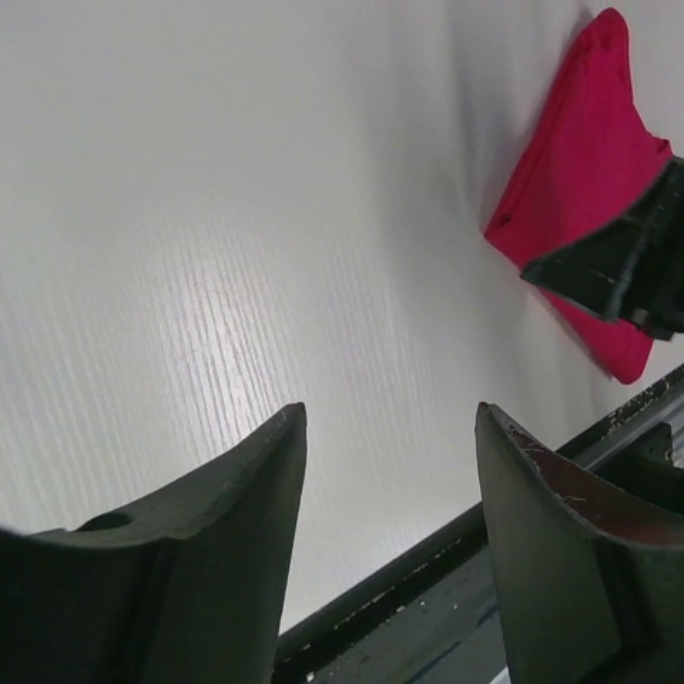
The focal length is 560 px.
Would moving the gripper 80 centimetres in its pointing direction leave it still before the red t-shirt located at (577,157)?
No
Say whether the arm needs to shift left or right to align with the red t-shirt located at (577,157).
My answer: right.
